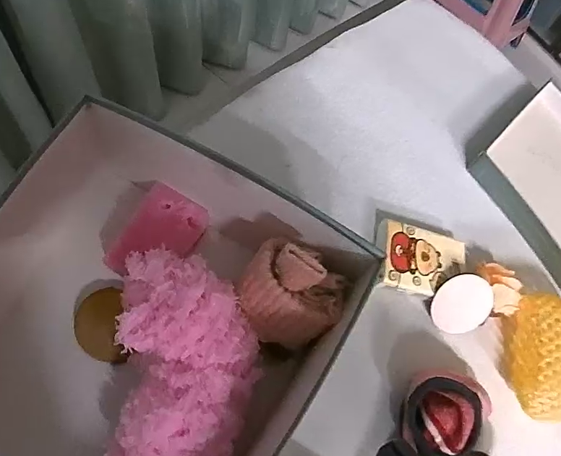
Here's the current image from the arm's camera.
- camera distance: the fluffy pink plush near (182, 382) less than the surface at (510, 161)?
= Yes.
